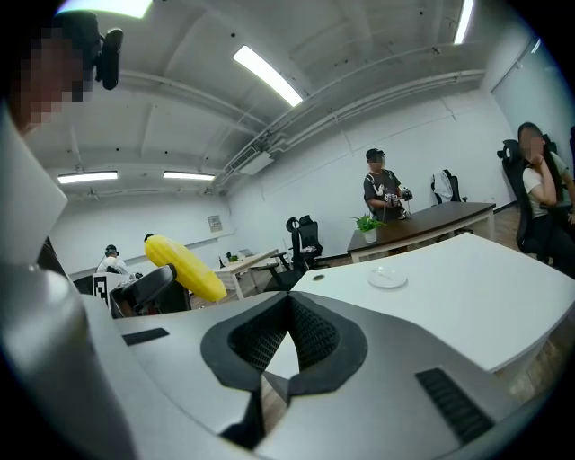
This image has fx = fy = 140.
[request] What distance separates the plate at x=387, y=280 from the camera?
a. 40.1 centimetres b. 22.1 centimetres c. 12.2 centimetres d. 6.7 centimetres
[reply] a
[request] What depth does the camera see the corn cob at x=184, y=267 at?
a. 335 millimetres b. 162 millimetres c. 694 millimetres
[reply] b
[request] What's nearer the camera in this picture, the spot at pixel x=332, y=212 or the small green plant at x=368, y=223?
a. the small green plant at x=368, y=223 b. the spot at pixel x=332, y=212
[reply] a
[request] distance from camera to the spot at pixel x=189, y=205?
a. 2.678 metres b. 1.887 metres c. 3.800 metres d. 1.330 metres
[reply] c
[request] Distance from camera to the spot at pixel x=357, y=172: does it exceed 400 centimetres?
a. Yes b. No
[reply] b
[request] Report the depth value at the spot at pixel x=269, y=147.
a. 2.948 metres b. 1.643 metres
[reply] a
